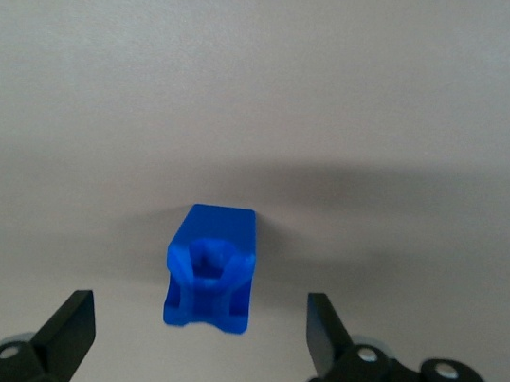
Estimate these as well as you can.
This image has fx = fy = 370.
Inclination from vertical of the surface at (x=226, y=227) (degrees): 1 deg
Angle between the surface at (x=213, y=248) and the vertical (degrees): 50 deg
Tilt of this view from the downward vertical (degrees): 14 deg
